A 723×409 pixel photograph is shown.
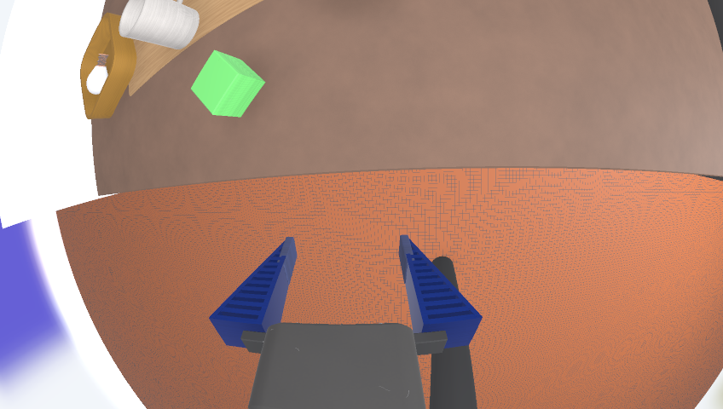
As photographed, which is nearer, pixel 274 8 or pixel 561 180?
pixel 274 8

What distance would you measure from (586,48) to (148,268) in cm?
224.4

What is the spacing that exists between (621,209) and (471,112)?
110.8 centimetres

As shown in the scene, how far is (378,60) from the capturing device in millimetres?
243

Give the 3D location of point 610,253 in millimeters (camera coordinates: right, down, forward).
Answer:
(1078, 212, 786)

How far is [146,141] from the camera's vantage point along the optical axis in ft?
1.11

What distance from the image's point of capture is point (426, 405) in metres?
1.16

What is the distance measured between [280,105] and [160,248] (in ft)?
5.35

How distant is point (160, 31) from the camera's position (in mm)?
225

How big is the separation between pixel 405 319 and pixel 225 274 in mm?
917

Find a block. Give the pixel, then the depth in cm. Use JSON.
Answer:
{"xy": [226, 85], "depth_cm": 22.9}

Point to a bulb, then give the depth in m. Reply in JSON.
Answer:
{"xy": [97, 76], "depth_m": 0.298}

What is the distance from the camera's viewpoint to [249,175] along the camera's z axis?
30.4 centimetres

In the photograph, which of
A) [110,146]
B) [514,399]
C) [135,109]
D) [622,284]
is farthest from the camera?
[514,399]

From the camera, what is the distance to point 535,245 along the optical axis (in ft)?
2.85

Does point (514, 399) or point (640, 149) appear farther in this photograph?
point (514, 399)

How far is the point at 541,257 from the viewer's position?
87.1 centimetres

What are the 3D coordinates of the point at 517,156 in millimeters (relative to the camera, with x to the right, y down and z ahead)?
(156, -48, 234)

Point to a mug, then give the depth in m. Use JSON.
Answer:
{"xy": [159, 22], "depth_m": 0.214}

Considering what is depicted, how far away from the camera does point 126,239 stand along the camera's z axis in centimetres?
145.0
